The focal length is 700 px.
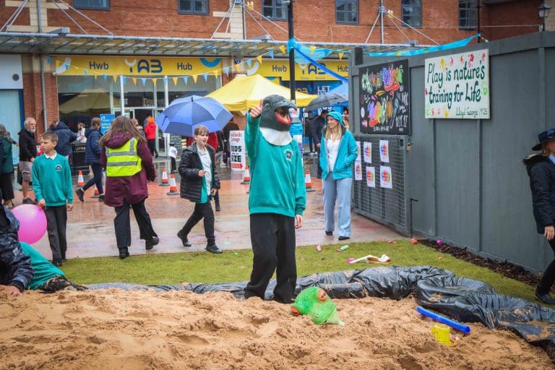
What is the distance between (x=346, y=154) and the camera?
36.5 feet

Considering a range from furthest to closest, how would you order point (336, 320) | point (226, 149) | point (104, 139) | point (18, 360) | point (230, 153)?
point (226, 149), point (230, 153), point (104, 139), point (336, 320), point (18, 360)

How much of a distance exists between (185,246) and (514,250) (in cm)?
494

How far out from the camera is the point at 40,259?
21.3 feet

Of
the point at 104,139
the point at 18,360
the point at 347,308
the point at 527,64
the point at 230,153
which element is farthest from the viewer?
the point at 230,153

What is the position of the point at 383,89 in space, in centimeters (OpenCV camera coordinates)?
(188, -168, 1233)

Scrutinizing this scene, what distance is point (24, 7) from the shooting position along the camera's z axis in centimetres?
2841

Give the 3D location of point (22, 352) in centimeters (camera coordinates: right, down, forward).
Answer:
(-161, 105, 439)

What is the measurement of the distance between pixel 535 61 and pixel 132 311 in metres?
5.65

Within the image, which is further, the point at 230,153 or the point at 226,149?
the point at 226,149

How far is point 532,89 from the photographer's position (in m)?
8.35

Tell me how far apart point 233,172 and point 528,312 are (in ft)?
58.8

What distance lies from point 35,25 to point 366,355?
2713 centimetres

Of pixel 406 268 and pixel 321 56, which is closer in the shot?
pixel 406 268

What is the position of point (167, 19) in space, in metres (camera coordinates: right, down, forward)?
(-5.00, -7.53, 31.59)

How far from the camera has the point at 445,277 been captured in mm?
7473

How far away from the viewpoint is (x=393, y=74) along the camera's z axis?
1184 centimetres

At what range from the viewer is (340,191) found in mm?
11156

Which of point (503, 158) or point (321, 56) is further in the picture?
point (321, 56)

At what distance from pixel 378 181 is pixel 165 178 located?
907cm

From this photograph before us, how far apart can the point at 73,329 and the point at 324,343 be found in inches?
70.7

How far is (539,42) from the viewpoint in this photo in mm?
8180

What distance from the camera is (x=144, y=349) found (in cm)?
448
